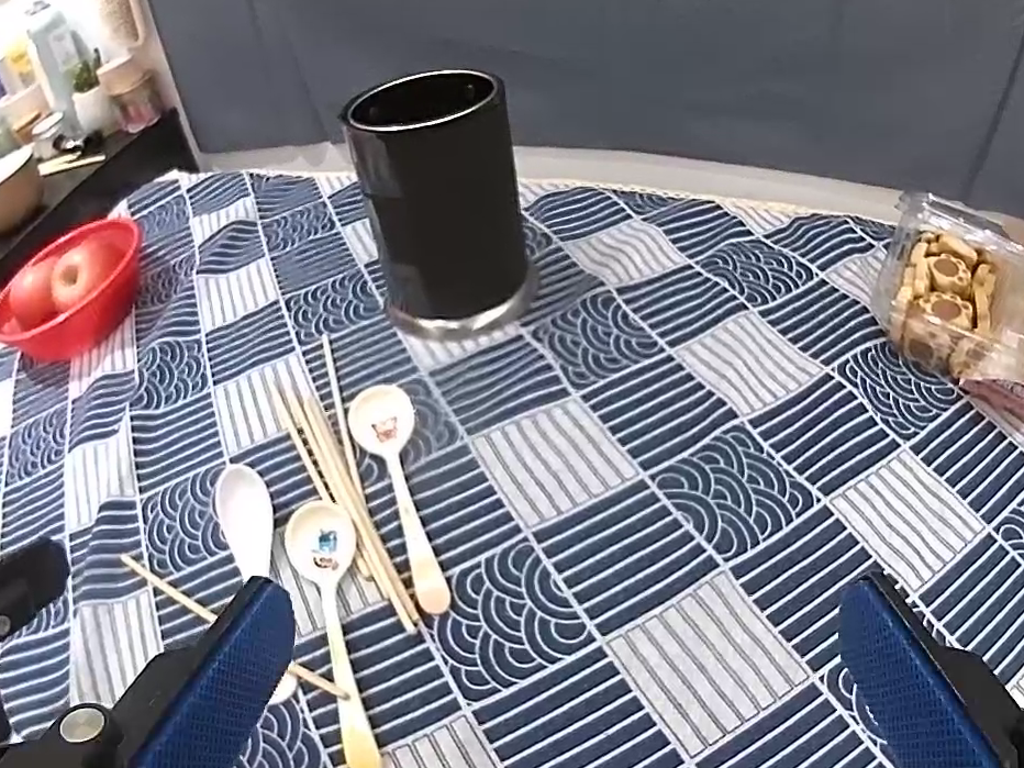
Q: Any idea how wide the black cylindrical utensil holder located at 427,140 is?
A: Width-wise, the black cylindrical utensil holder located at 427,140 comes in at 3.9 inches.
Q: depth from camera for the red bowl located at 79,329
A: The estimated depth of the red bowl located at 79,329 from the camera is 18.8 inches.
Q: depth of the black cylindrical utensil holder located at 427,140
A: The estimated depth of the black cylindrical utensil holder located at 427,140 from the camera is 14.8 inches.
